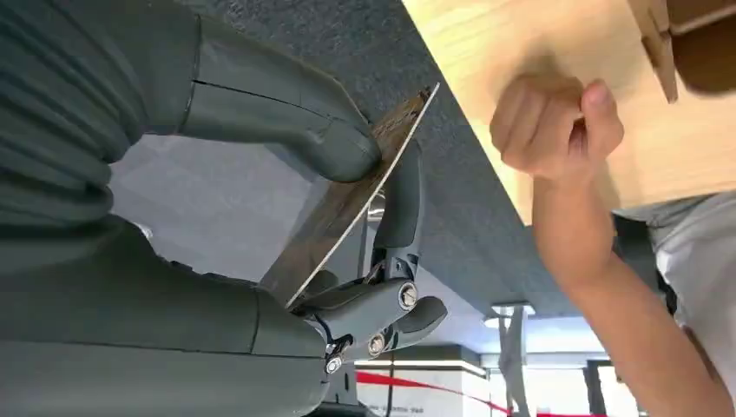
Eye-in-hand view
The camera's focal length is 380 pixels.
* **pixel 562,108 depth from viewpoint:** 290 mm
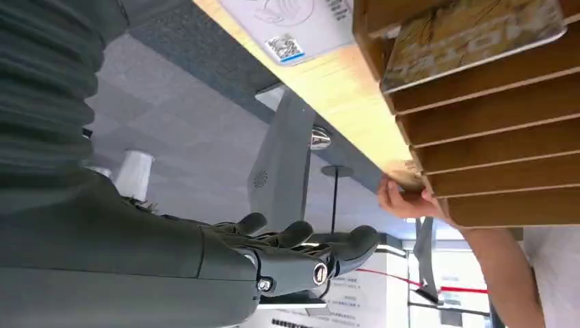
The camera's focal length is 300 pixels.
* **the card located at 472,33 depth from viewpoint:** 110 mm
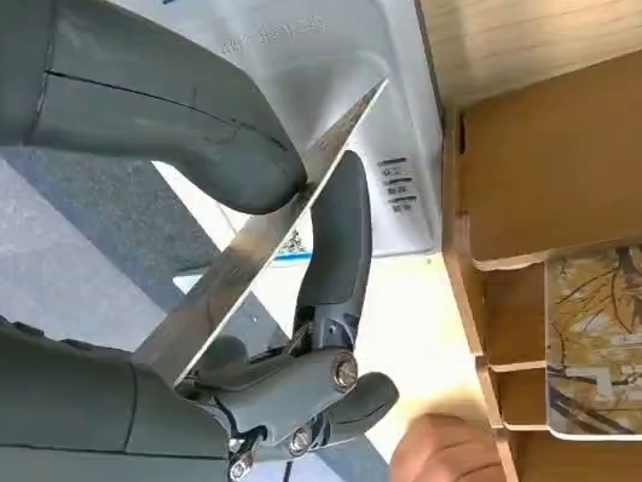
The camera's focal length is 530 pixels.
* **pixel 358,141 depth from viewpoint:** 172 mm
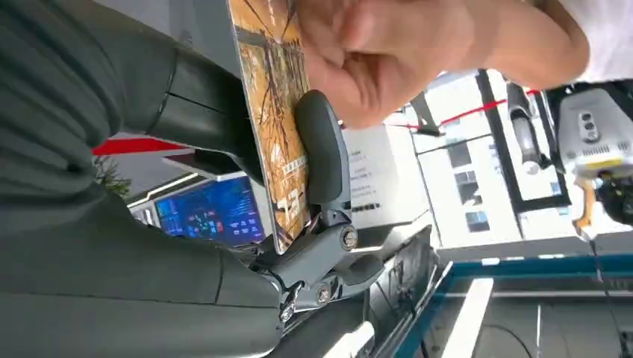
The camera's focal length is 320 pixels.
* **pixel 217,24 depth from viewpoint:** 1187 mm
